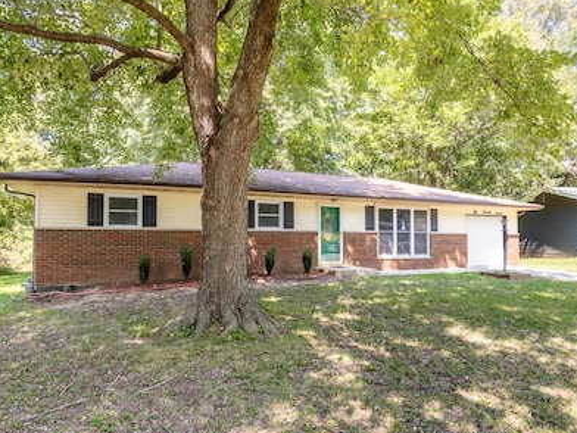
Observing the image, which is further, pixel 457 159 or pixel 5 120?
pixel 457 159

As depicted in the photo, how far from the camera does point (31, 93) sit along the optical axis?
7872 mm

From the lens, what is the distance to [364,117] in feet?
78.2

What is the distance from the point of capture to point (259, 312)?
596 centimetres

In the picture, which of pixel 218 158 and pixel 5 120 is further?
pixel 5 120

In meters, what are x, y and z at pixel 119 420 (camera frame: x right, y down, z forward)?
(-1.44, 1.73, 3.54)

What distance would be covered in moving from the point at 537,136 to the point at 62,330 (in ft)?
27.2

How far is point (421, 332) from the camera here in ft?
19.6

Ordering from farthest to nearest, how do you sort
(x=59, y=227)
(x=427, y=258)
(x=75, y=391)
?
(x=427, y=258)
(x=59, y=227)
(x=75, y=391)

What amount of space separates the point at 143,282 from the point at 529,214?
72.7 ft

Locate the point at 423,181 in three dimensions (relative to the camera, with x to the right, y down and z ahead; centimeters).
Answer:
(800, -206, 2512)

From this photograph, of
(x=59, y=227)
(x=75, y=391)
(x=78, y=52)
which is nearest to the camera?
(x=75, y=391)

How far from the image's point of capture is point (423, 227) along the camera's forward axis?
614 inches

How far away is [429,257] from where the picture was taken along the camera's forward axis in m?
15.6

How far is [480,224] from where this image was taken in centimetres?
1683

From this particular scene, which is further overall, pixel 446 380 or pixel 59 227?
pixel 59 227

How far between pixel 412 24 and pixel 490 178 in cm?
2223

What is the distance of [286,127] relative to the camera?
21.6 meters

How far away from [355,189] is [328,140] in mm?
9619

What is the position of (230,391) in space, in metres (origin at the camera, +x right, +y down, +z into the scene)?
(-0.57, 1.68, 4.04)

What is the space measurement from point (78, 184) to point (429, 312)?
846cm

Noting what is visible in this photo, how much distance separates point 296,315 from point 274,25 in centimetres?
430

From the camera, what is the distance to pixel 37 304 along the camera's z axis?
27.3 ft
